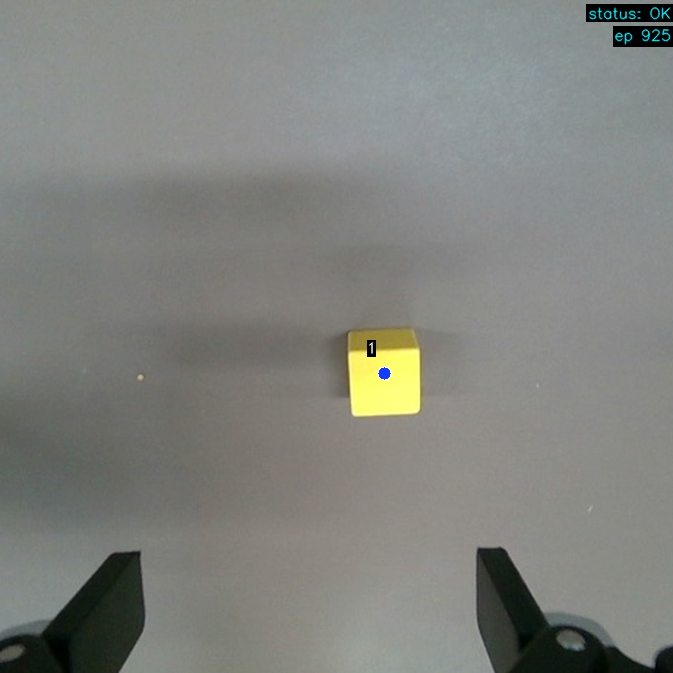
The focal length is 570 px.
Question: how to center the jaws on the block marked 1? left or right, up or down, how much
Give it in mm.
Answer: 38 to the right, 18 up

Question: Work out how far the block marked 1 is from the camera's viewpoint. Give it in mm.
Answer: 396

